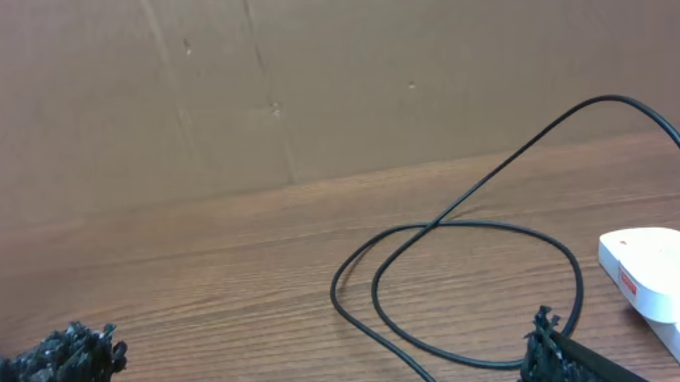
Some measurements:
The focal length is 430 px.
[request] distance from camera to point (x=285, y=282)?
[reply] 43.7 cm
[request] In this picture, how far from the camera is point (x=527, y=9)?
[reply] 53.1 cm
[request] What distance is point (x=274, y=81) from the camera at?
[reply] 59.7 cm
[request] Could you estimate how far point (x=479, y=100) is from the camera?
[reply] 58.2 cm
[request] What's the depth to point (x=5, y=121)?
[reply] 66.6 cm
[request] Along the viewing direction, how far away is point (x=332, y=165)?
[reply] 64.2 cm
